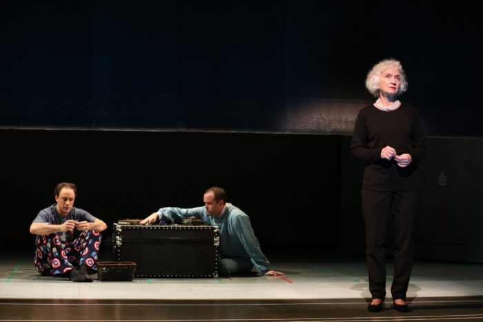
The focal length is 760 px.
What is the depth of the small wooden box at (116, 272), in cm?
614.5
